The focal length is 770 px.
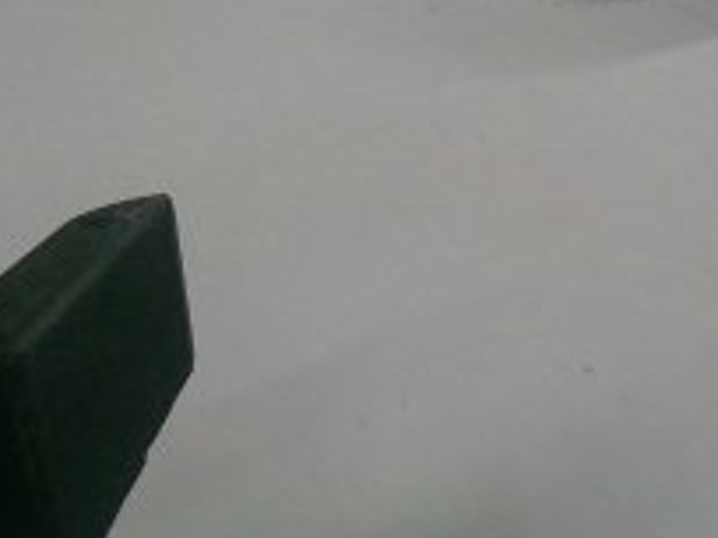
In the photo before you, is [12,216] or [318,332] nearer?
[318,332]

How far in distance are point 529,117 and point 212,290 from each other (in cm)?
11.7

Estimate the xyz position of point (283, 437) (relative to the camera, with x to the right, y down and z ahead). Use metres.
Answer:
(-0.015, 0.034, 0.157)

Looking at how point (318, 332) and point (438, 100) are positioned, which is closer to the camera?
point (318, 332)

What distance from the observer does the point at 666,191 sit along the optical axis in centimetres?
21.2

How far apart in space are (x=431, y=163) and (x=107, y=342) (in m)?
0.153

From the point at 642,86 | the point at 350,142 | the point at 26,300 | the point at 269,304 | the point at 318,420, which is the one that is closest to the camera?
the point at 26,300

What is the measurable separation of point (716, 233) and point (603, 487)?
0.089 meters

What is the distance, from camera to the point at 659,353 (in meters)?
0.169

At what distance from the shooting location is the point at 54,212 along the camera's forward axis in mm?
211

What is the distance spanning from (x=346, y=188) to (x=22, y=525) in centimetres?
15.2

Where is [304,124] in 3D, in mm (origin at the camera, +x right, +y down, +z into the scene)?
(-16, -44, 240)

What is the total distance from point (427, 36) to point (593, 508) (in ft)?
0.628

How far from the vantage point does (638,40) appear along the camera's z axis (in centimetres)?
27.8

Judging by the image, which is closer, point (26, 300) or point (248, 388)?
point (26, 300)

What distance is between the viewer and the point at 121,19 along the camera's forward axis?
29.2cm

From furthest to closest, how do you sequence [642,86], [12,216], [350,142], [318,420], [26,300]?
[642,86], [350,142], [12,216], [318,420], [26,300]

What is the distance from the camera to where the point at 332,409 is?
0.162m

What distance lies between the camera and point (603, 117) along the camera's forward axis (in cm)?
24.1

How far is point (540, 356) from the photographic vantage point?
0.556 feet

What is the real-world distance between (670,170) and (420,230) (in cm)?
8.0

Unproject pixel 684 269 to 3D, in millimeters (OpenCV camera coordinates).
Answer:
(84, 0, 189)

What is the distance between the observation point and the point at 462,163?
0.223 metres
